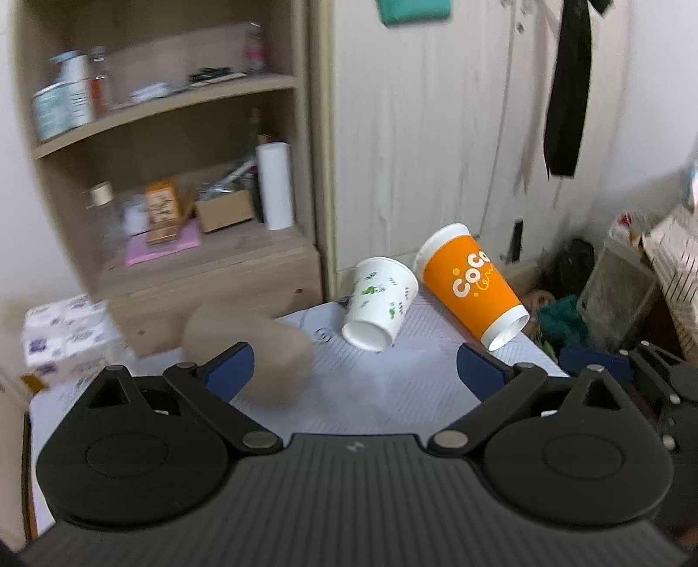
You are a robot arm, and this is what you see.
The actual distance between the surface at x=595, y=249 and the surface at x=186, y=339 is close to 56.0 in.
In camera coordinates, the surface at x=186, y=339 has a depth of 10.0 in.
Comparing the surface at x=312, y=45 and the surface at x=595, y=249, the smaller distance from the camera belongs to the surface at x=312, y=45.
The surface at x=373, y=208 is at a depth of 23.1 in.
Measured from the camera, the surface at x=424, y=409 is 10.9 in away.
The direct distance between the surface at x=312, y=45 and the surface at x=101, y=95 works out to 14.9 in.
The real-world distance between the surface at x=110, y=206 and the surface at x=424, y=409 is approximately 27.4 in.
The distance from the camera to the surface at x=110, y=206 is 21.5 in.
